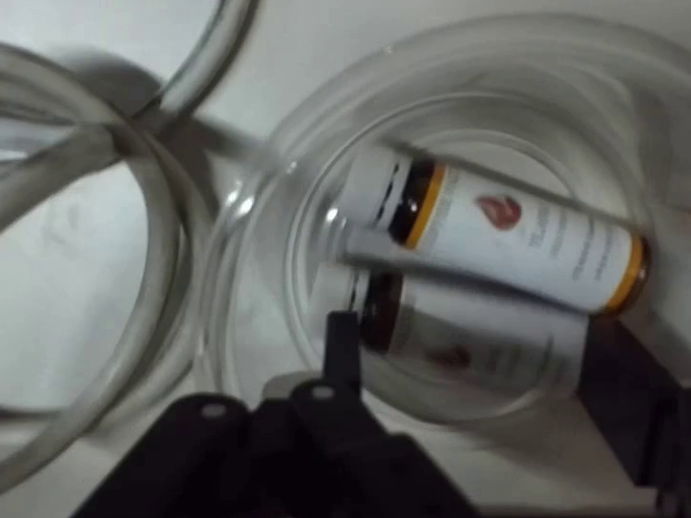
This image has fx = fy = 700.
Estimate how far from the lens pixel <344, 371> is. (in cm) ~13.4 centimetres
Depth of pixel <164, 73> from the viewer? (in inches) ~7.6 inches
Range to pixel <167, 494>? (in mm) ~95 millimetres
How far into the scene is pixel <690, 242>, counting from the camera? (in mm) ~192 millimetres
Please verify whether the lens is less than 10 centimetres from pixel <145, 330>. No
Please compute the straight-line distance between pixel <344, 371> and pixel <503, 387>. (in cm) ~6.6 centimetres
